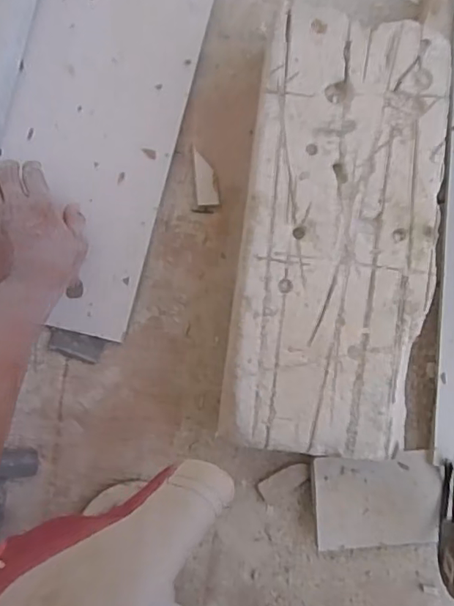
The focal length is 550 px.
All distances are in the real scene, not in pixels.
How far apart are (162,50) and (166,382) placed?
387mm

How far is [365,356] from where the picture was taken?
1.754ft

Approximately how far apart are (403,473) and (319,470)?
3.88 inches

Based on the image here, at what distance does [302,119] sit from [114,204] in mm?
229

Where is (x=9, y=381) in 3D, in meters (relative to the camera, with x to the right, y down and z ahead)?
(-0.175, 0.063, 0.444)

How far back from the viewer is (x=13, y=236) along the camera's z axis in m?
0.524

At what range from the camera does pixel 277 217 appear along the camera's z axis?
0.549m

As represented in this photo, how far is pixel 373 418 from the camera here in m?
0.527

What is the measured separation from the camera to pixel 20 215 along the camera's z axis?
1.713 feet

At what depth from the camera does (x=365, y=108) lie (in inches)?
22.38

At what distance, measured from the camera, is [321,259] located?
1.789 ft

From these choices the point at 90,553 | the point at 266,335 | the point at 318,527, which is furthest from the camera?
the point at 318,527

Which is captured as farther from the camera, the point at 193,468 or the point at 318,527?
the point at 318,527

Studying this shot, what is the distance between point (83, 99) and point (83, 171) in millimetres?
85

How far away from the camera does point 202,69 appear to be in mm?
667

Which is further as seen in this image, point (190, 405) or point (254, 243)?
point (190, 405)

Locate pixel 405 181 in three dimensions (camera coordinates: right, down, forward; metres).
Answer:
(0.185, -0.125, 0.559)

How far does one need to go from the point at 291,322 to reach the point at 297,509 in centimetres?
22.7

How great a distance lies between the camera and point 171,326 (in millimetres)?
628

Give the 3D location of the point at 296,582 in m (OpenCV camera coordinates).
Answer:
(0.079, 0.312, 0.603)

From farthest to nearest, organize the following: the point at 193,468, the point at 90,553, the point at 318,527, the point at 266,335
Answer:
the point at 318,527 → the point at 266,335 → the point at 193,468 → the point at 90,553

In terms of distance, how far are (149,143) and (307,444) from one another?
14.82 inches
